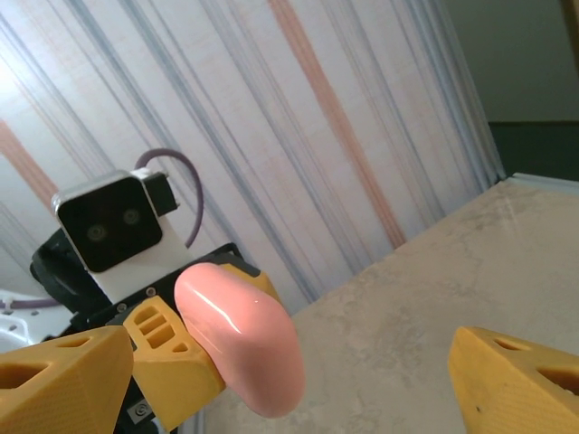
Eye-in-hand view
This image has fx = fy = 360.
Estimate how far from the lens the pink case is. Report lengths in inches. A rough figure will do. Say it as you would aloud.
Four inches.

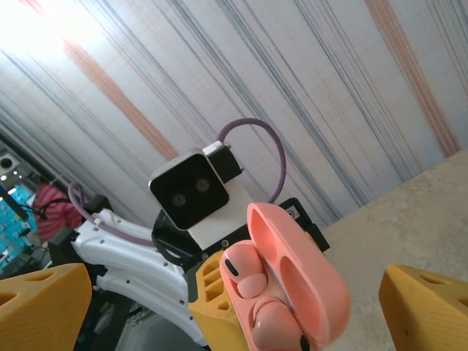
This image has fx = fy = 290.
Estimate how far from the lens the pink charging case is. Report lengths in inches. A rough figure will do. Say it as you would aloud.
Three inches.

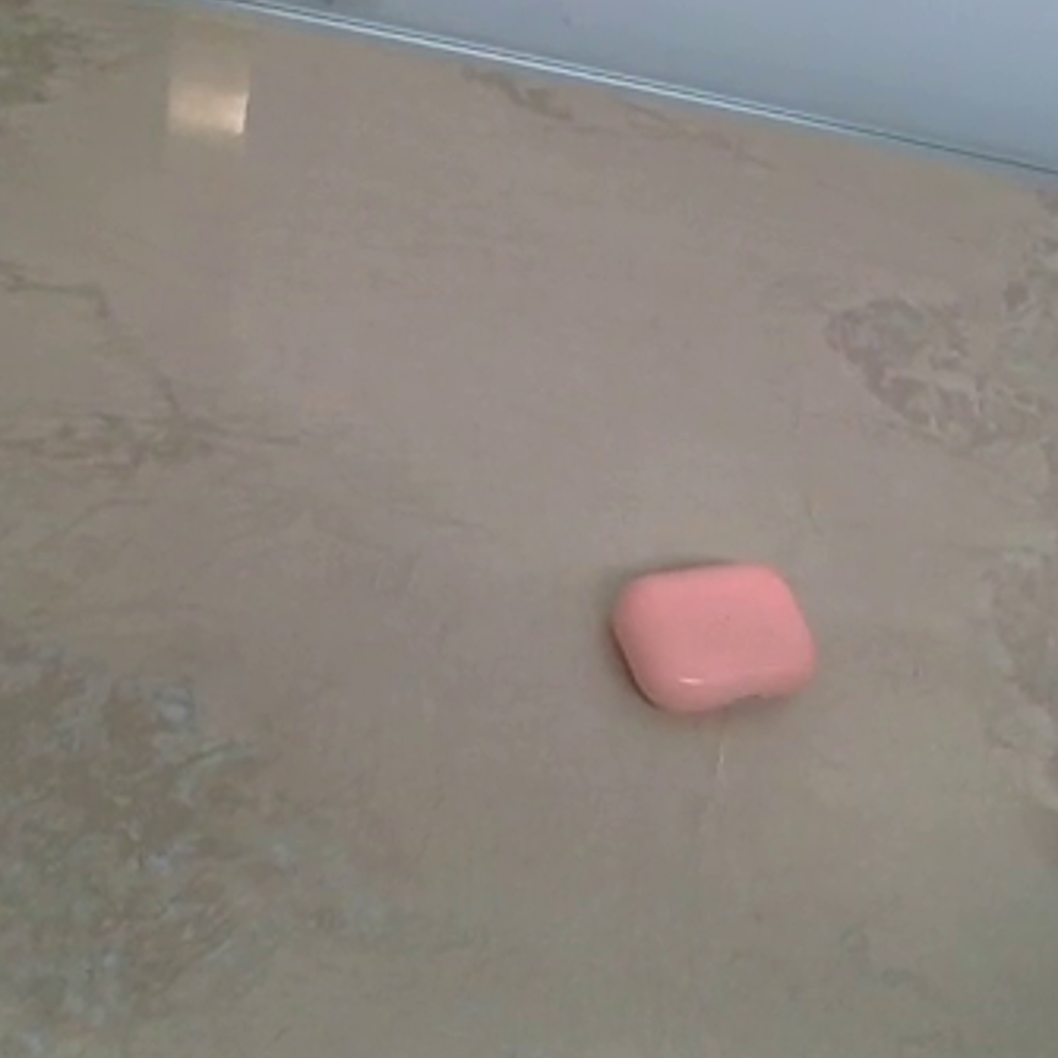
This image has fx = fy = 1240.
Estimate how far from the lens the pink case at pixel (x=715, y=636) is. Report lengths in inches. A rough figure will do. Say it as you would aloud.
Fifteen inches.

